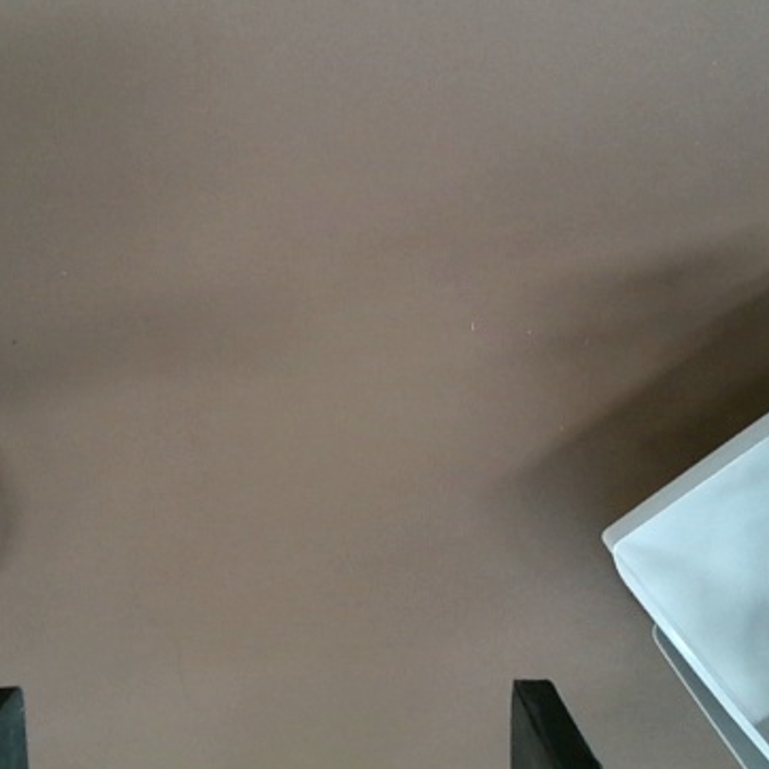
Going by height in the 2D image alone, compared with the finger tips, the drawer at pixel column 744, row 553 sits higher.
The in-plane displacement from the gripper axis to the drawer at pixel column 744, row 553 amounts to 26.0 cm to the right and 6.3 cm down.
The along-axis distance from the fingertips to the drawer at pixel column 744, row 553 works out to 32.0 cm.
